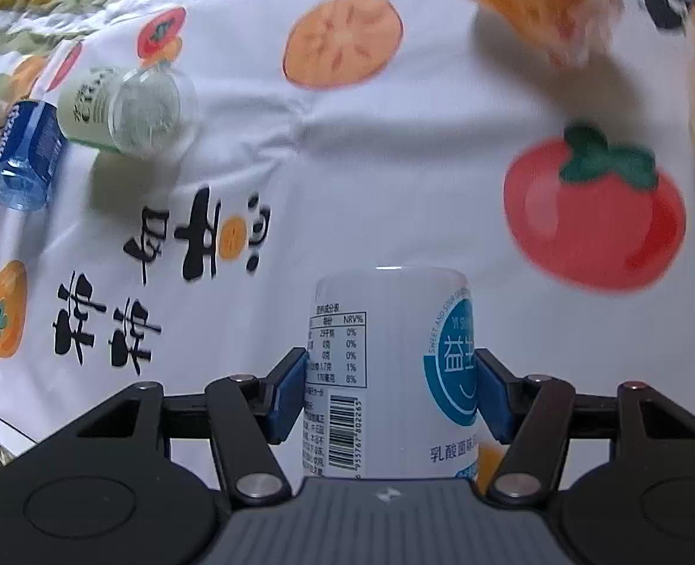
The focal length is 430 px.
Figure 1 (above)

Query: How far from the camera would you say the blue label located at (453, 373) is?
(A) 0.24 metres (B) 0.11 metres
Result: (B) 0.11 metres
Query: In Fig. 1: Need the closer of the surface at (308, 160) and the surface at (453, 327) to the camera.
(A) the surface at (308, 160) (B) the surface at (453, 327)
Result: (B) the surface at (453, 327)
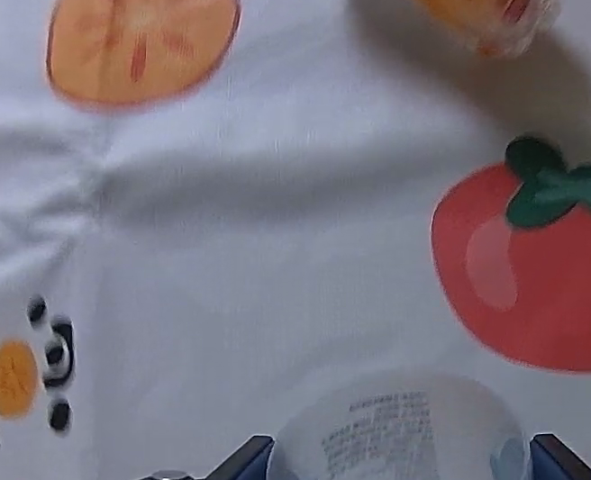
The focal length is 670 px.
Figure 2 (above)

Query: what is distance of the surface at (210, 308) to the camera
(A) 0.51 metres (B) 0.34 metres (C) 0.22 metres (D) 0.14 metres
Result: (C) 0.22 metres
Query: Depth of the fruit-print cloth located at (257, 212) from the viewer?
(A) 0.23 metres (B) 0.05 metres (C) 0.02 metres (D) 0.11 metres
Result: (A) 0.23 metres
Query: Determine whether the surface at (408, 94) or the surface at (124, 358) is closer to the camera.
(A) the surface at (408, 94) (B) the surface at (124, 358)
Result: (B) the surface at (124, 358)
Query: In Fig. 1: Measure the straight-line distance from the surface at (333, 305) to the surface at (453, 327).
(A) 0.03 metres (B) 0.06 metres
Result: (A) 0.03 metres
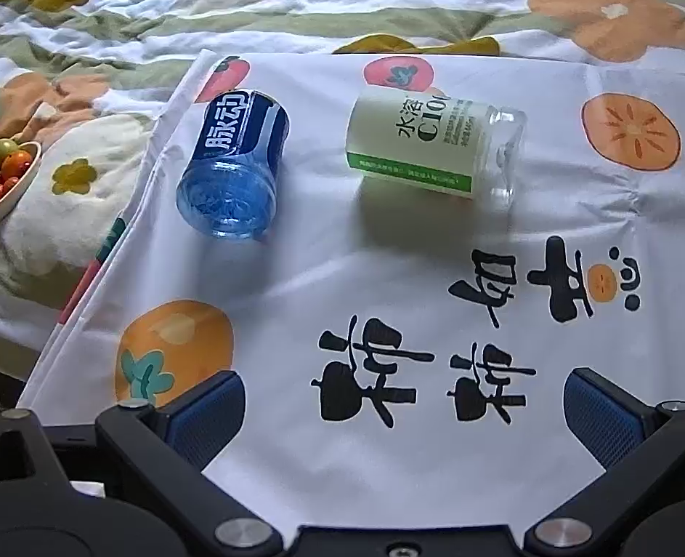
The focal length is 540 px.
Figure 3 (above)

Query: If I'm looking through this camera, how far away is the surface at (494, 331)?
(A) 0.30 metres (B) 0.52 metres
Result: (A) 0.30 metres
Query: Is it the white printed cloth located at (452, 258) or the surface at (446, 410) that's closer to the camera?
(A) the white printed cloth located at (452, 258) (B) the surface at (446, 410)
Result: (B) the surface at (446, 410)
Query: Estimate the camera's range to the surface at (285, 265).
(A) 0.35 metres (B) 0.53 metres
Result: (A) 0.35 metres
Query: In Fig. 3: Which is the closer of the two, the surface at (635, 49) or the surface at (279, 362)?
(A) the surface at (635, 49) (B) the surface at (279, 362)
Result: (B) the surface at (279, 362)
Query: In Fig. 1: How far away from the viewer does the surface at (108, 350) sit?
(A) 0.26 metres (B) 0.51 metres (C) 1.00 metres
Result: (A) 0.26 metres
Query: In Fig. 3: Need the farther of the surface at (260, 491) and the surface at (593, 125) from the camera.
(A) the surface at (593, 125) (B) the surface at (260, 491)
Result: (A) the surface at (593, 125)
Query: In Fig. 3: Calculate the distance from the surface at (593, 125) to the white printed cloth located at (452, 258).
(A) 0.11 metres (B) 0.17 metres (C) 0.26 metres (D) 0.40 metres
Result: (B) 0.17 metres
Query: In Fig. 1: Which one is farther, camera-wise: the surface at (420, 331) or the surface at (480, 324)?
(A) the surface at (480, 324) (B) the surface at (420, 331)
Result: (A) the surface at (480, 324)
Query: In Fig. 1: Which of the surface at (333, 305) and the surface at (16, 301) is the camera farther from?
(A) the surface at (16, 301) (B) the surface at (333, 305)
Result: (A) the surface at (16, 301)
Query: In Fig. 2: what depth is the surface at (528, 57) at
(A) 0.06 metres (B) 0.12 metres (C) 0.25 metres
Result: (C) 0.25 metres
